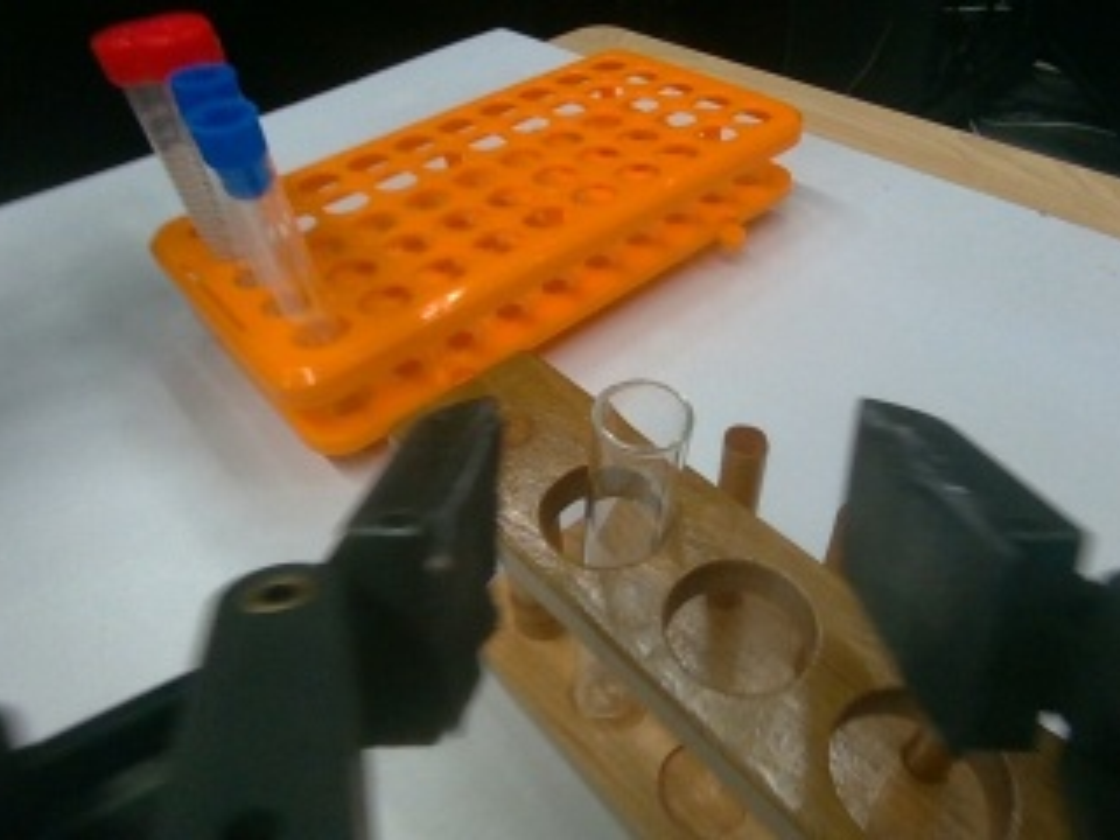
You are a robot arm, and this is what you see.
Would carrying the blue cap at pixel 225,127 to the orange rack at pixel 491,218 move it farther from the camera or closer to the camera?
farther
Image-space vertical direction needed to move the red cap at pixel 152,43 onto the orange rack at pixel 491,218: up or down?
down
In image coordinates, is the blue cap at pixel 225,127 located right or left of the orange rack at pixel 491,218?
left
Hey, quick question: would the blue cap at pixel 225,127 be narrow enough for the gripper if the fingers open to 0.03 m?
yes
